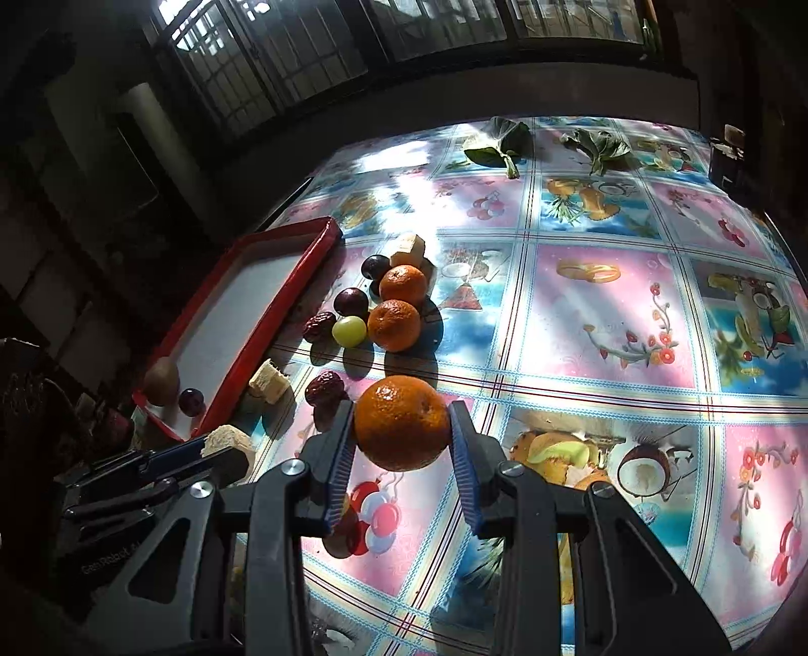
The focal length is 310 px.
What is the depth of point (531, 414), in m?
0.161
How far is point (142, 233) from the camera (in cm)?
119.4
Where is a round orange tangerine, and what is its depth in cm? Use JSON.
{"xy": [401, 423], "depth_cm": 9.9}
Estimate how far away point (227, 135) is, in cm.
158.7
